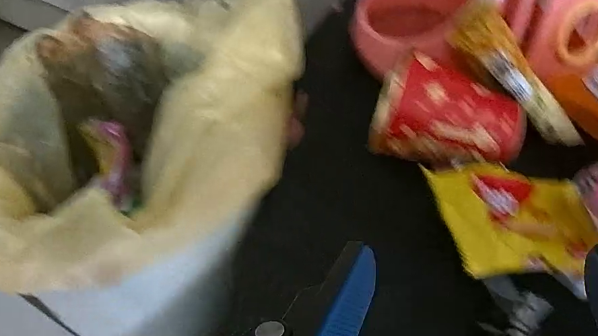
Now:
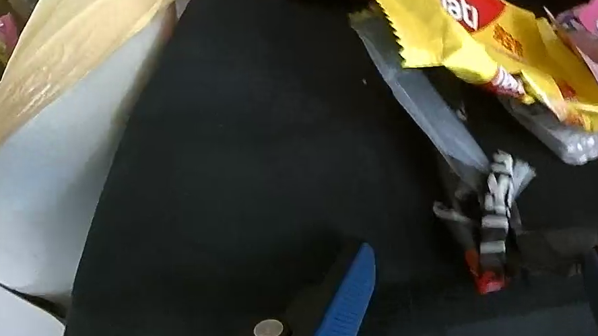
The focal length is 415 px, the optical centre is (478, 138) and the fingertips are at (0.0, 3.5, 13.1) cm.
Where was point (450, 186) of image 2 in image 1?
[489, 310]
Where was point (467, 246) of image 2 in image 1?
out of view
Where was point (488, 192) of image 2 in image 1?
[512, 314]
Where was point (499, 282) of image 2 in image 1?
out of view
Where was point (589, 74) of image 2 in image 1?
[597, 232]
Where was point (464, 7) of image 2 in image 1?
[509, 200]
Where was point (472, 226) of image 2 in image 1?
[499, 334]
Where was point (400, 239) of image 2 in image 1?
out of view
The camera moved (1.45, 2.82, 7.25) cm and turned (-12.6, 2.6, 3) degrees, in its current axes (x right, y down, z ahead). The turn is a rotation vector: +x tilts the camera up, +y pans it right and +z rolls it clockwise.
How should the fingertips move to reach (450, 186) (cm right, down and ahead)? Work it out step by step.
Same point in image 1: (489, 310)
Lens distortion: too large to triangulate
Estimated depth ≈ 13.8 cm
Right of the camera = (x - centre x) × depth / focal length = (450 - 478) × 13.8 / 415 = -0.9 cm
Down from the camera = (y - centre y) × depth / focal length = (186 - 138) × 13.8 / 415 = 1.6 cm
Offset = (right, down, depth) - fingertips = (-0.9, 1.6, 13.8) - (0.0, 3.5, 13.1) = (-0.9, -1.9, 0.7) cm
Is that point where the fingertips would close? maybe
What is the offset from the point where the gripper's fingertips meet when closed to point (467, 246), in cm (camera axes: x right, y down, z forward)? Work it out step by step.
Same point in image 1: out of view, so can't triangulate
Estimated depth ≈ 12.7 cm
Right of the camera = (x - centre x) × depth / focal length = (467 - 478) × 12.7 / 415 = -0.3 cm
Down from the camera = (y - centre y) × depth / focal length = (246 - 138) × 12.7 / 415 = 3.3 cm
Offset = (right, down, depth) - fingertips = (-0.3, 3.3, 12.7) - (0.0, 3.5, 13.1) = (-0.3, -0.2, -0.4) cm
Is that point where the fingertips would close? yes
